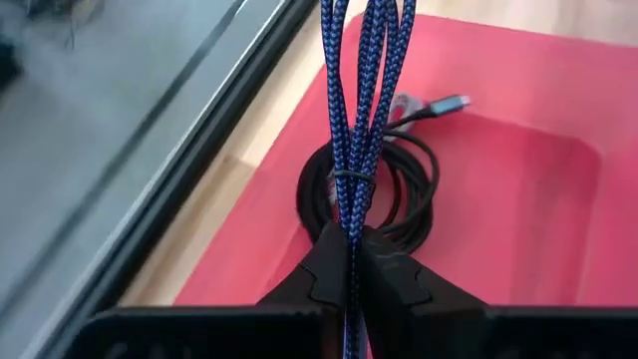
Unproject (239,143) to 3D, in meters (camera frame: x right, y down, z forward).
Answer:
(-0.073, -0.035, 0.289)

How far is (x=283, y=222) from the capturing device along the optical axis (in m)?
0.242

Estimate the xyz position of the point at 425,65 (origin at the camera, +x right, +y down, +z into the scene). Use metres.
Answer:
(0.097, -0.110, 0.301)

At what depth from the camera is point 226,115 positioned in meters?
0.293

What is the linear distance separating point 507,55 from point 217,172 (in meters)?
0.279

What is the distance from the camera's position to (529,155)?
234 millimetres

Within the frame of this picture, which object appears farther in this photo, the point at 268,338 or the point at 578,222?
the point at 578,222

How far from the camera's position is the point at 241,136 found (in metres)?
0.293

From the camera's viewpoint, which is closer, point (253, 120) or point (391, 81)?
point (391, 81)

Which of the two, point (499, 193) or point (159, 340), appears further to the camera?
point (499, 193)

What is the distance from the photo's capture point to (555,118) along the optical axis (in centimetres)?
24.8

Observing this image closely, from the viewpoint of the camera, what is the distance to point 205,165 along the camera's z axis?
0.930ft

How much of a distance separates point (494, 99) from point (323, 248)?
248mm

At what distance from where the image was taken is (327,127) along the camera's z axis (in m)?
0.278

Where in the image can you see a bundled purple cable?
(361, 90)

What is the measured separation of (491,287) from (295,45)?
0.956ft

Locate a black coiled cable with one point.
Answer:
(416, 221)

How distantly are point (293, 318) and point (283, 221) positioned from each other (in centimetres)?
21.0

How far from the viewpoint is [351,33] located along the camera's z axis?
0.921 ft
